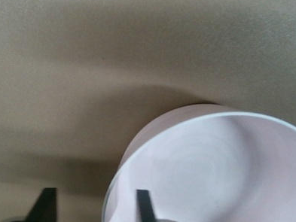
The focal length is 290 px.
Input: From where the camera stands, is the spot at (66,72) or the pink bowl at (232,186) closer? Answer in JSON.
Output: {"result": "spot at (66,72)"}
Input: From where the camera stands, is the spot at (174,147) or the spot at (13,57) closer? Answer in JSON.
Output: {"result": "spot at (13,57)"}
Input: From where this photo was taken, how far away is the spot at (126,113) (inches)? Answer in JSON.
Output: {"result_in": 6.8}
Input: Distance of the spot at (135,159) relative to the pink bowl at (232,186) (inches)? Answer in JSON.
Output: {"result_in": 2.7}
Input: i need the depth for the spot at (135,159)
(Unit: inches) Answer in JSON.
Output: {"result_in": 7.2}
